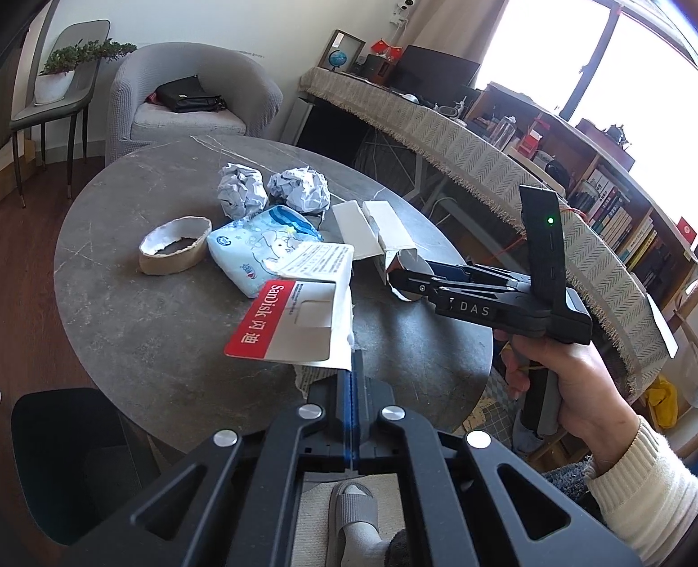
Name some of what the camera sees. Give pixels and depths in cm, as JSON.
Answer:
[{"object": "blue tissue pack", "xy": [261, 246], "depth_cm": 18.3}, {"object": "red-and-white SanDisk package", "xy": [298, 318], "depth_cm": 10.6}, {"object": "table", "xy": [140, 321], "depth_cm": 12.6}]

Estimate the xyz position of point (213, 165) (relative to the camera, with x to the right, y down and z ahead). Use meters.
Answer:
(-0.164, -0.143, 0.284)

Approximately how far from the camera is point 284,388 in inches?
5.61

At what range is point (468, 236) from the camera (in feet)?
3.75

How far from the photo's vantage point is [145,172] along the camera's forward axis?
22.0 cm

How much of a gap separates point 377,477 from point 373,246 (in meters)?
0.63

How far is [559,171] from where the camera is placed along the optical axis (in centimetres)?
69.4

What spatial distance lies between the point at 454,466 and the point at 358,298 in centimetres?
17.0

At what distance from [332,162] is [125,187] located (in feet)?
1.14

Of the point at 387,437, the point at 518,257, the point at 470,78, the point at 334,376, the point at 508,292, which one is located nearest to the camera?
the point at 387,437

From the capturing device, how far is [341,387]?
3.61 inches

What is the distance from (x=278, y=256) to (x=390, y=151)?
162.9 cm

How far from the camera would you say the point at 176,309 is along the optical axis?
0.14 meters

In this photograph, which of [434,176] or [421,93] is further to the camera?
[421,93]

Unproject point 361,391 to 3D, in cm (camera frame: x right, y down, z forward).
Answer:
(0.4, 3.7, 9.0)

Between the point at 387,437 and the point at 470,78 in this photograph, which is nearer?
the point at 387,437

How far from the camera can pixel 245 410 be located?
0.405 feet

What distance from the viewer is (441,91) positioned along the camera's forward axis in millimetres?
1188
